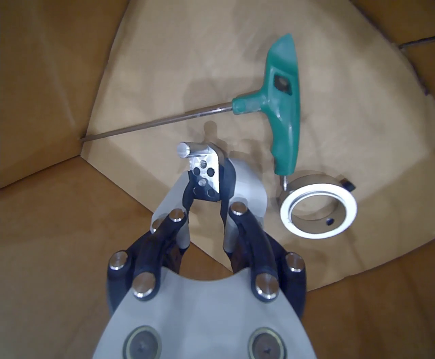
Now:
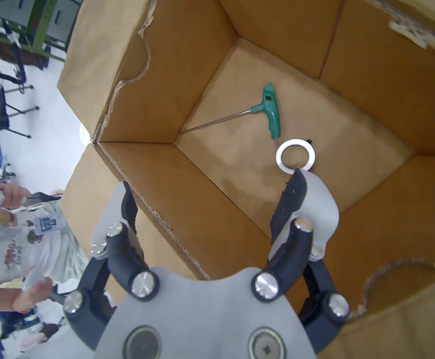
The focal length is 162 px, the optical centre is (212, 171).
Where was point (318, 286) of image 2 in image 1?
on the gripper
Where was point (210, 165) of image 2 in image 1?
[157, 200]
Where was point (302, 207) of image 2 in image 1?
moved
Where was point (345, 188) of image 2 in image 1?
[378, 250]
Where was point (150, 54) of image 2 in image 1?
out of view
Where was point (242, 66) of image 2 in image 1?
out of view
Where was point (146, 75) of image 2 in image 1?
out of view
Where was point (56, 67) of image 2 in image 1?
out of view
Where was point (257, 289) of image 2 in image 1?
on the gripper
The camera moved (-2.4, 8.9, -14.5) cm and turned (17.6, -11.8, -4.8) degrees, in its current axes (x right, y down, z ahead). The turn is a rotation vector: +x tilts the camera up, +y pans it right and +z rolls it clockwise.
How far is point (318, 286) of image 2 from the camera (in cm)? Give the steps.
Same point in image 1: it moves with the camera, so can't triangulate
Depth by eye ~ 6.9 cm
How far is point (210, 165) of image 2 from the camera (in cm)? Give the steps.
Same point in image 1: (157, 200)
Lens distortion: small
With the camera's turn undone = (157, 200) rotated by (-17.6, 11.8, 4.8) degrees = (184, 249)
Shift in y = 249 - 165 = 84 px
Pixels from centre = 249 - 171 = 78 px
Depth = (focal length * move down - pixels from centre * move ahead) / shift = (162 * 8.9 - 78 * (-14.5)) / 84 = (1441.8 - (-1131)) / 84 = 2572.8 / 84 = 30.6 cm
